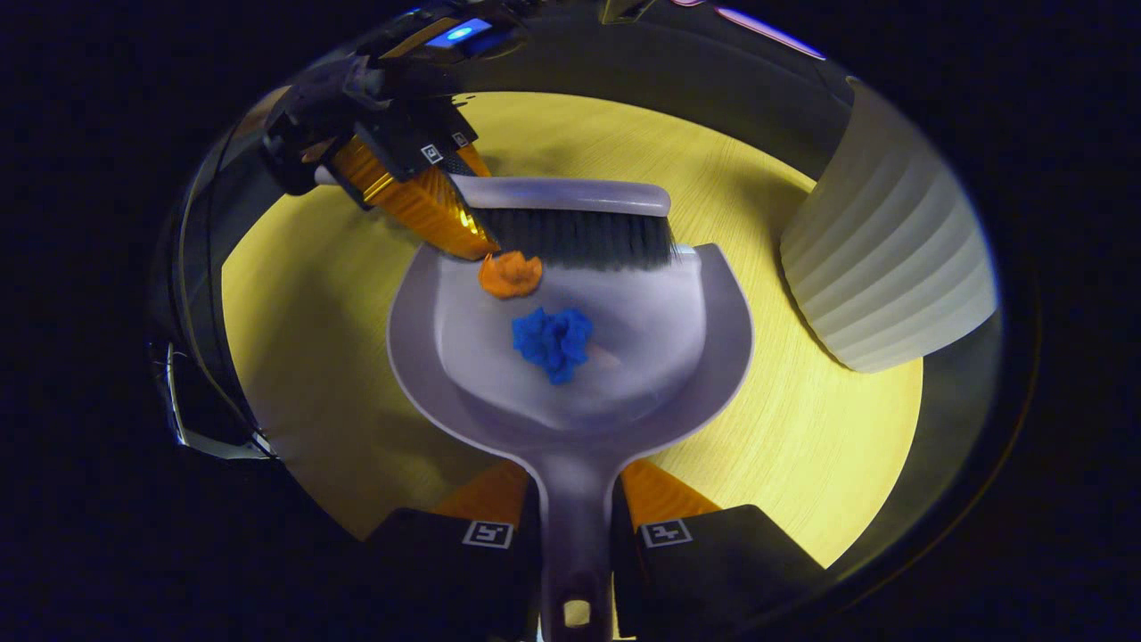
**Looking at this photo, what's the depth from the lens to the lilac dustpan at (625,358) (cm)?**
Roughly 15.9 cm.

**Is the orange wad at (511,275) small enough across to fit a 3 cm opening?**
Nope.

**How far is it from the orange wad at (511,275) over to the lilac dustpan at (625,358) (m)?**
Roughly 0.086 m.

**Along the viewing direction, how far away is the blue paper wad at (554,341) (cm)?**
Roughly 15.7 cm.

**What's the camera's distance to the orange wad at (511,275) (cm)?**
Roughly 16.3 cm.

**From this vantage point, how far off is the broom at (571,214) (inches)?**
Roughly 6.1 in.

